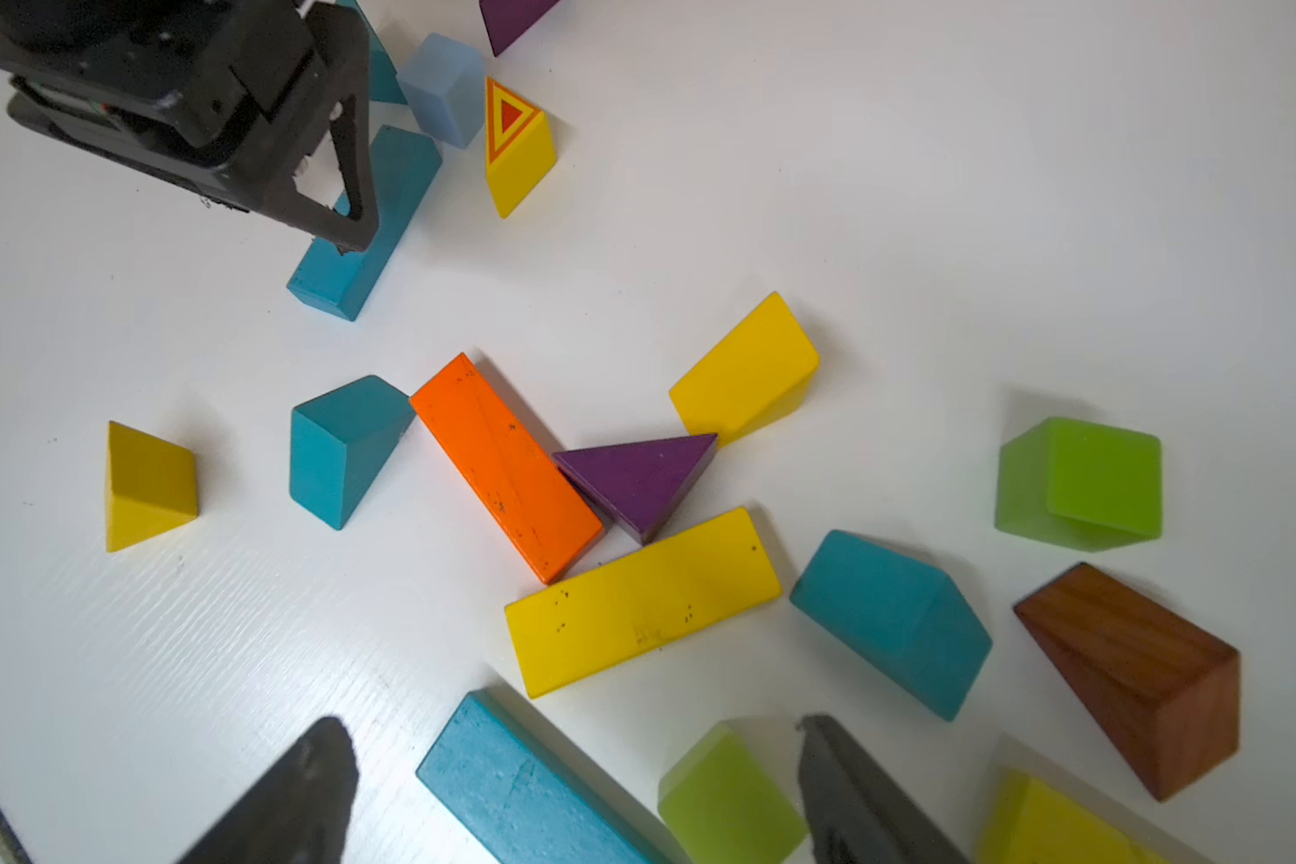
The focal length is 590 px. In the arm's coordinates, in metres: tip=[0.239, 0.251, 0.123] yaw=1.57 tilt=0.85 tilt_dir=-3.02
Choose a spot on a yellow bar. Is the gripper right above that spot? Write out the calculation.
Yellow bar: at (602, 618)
Where the gripper would land: (611, 713)
Gap right in the picture ~ -0.002 m
Gap up in the picture ~ 0.028 m
Picture right, in the arm's axes = (cos(yaw), sin(yaw)) = (cos(1.57), sin(1.57)) = (0.001, 1.000)
Picture up, in the arm's axes = (-sin(yaw), cos(yaw)) = (-1.000, 0.001)
Move = gap right * picture right + gap up * picture up = -0.002 * (0.001, 1.000) + 0.028 * (-1.000, 0.001) = (-0.028, -0.002) m
Target = tip + move = (0.239, 0.251) + (-0.028, -0.002) = (0.211, 0.249) m
Distance to move = sqrt((-0.028)**2 + (-0.002)**2) = 0.028 m
Lined up (within 0.02 m)? 0.028 >= 0.02, so no
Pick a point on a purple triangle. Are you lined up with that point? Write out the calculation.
Purple triangle: at (637, 480)
Where the gripper would land: (611, 713)
Gap right in the picture ~ 0.012 m
Gap up in the picture ~ 0.069 m
Picture right, in the arm's axes = (cos(yaw), sin(yaw)) = (cos(1.57), sin(1.57)) = (0.001, 1.000)
Picture up, in the arm's axes = (-sin(yaw), cos(yaw)) = (-1.000, 0.001)
Move = gap right * picture right + gap up * picture up = 0.012 * (0.001, 1.000) + 0.069 * (-1.000, 0.001) = (-0.069, 0.012) m
Target = tip + move = (0.239, 0.251) + (-0.069, 0.012) = (0.170, 0.263) m
Distance to move = sqrt((-0.069)**2 + 0.012**2) = 0.070 m
Lined up (within 0.02 m)? 0.070 >= 0.02, so no
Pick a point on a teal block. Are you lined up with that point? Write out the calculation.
Teal block: at (876, 596)
Where the gripper would land: (611, 713)
Gap right in the picture ~ 0.085 m
Gap up in the picture ~ 0.033 m
Picture right, in the arm's axes = (cos(yaw), sin(yaw)) = (cos(1.57), sin(1.57)) = (0.001, 1.000)
Picture up, in the arm's axes = (-sin(yaw), cos(yaw)) = (-1.000, 0.001)
Move = gap right * picture right + gap up * picture up = 0.085 * (0.001, 1.000) + 0.033 * (-1.000, 0.001) = (-0.033, 0.085) m
Target = tip + move = (0.239, 0.251) + (-0.033, 0.085) = (0.206, 0.336) m
Distance to move = sqrt((-0.033)**2 + 0.085**2) = 0.091 m
Lined up (within 0.02 m)? 0.091 >= 0.02, so no
